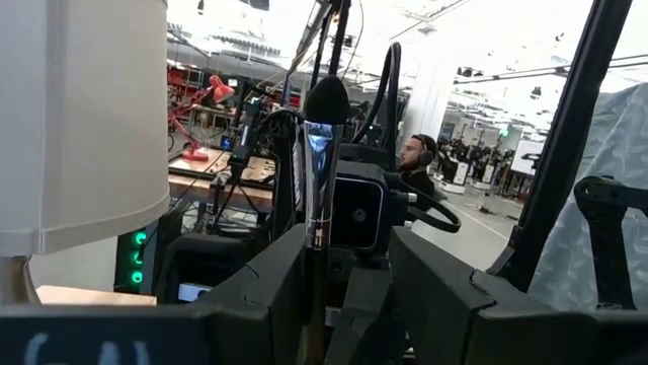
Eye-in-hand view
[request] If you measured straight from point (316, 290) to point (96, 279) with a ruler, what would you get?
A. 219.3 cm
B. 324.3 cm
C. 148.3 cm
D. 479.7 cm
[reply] A
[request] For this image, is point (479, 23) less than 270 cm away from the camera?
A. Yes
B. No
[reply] B
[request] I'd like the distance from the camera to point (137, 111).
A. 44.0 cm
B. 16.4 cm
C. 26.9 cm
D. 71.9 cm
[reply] C
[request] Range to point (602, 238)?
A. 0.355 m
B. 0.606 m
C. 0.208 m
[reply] B
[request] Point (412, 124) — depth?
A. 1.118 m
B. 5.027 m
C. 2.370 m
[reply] B
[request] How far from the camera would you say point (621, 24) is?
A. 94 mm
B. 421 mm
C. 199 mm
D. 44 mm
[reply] B
